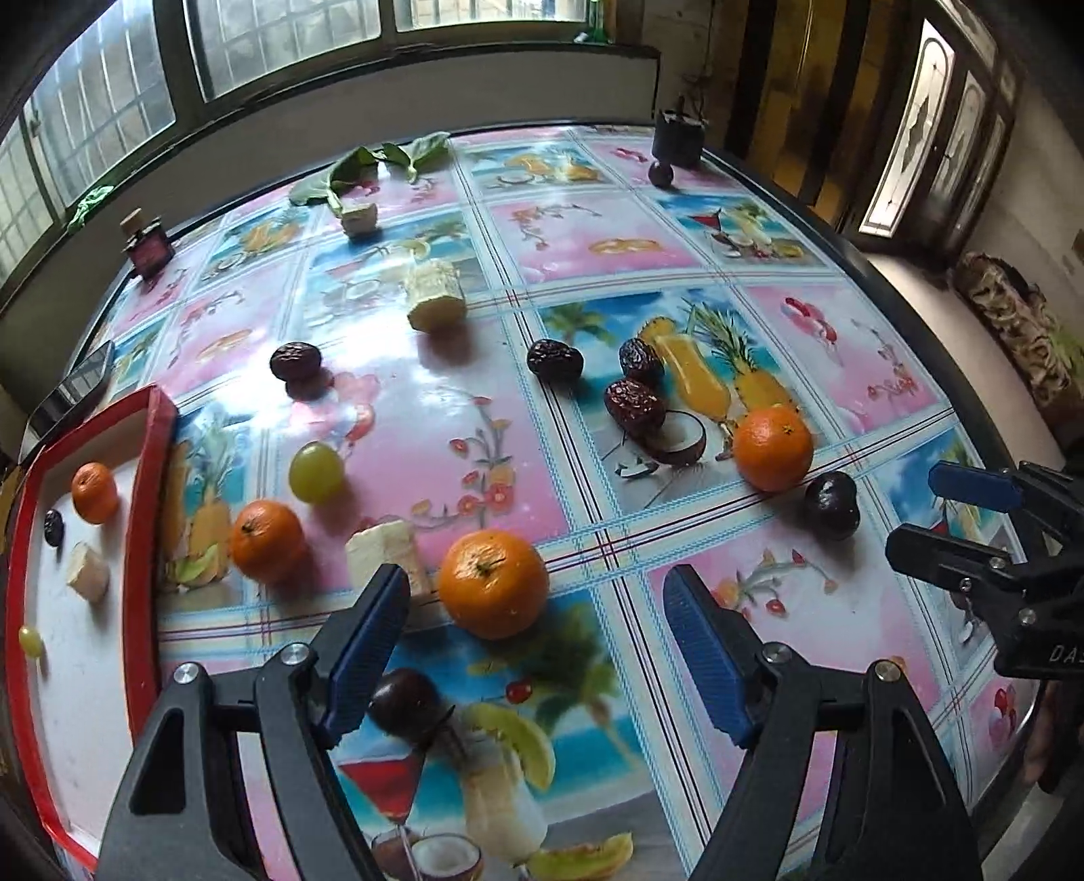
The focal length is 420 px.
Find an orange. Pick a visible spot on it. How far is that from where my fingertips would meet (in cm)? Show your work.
Where the fingertips would meet: pixel (537, 567), depth ≈ 13.1 cm
Orange: pixel (493, 583), depth ≈ 11.8 cm
Forward = object depth - fingertip depth = 11.8 - 13.1 = -1.3 cm
Right of the fingertips ≈ -1.3 cm
Down from the fingertips ≈ 0.2 cm
Distance = sqrt(forward^2 + right^2 + down^2) = sqrt((-1.3)^2 + (-1.3)^2 + 0.2^2) = 1.8 cm
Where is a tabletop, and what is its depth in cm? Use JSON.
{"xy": [847, 610], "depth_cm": 13.5}
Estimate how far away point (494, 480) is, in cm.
16.9
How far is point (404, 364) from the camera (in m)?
0.20
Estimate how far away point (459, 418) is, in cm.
18.4
